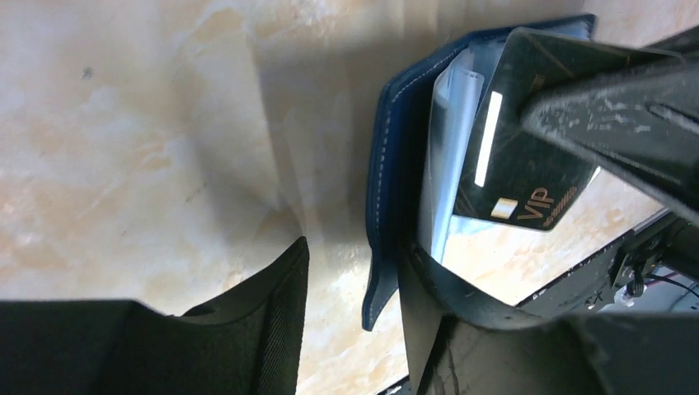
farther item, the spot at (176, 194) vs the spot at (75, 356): the spot at (176, 194)
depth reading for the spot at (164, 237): 12.2cm
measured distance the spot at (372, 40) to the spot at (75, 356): 12.2cm
